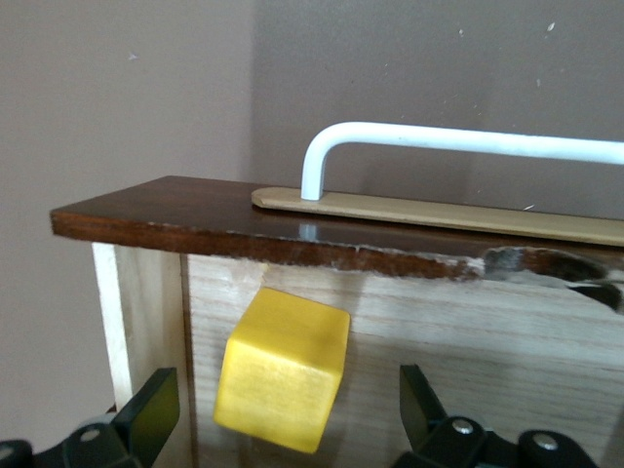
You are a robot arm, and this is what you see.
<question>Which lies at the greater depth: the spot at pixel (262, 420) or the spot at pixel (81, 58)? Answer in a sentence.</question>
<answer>The spot at pixel (81, 58) is the farther one.</answer>
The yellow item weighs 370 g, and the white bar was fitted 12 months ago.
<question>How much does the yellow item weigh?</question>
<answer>370 g</answer>
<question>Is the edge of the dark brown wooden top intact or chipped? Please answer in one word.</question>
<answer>Chipped</answer>
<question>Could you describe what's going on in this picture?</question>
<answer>A yellow block is in front of a pale wooden panel, with two black gripper fingers in the lower part of the view. Above it is a glossy dark brown wooden top with a worn edge, carrying a white bar-shaped handle on a light wooden strip. A plain greyish-brown wall fills the background.</answer>
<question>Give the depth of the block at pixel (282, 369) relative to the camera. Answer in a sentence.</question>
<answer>The depth is 15.3 cm.</answer>
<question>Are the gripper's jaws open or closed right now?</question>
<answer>The gripper is open.</answer>
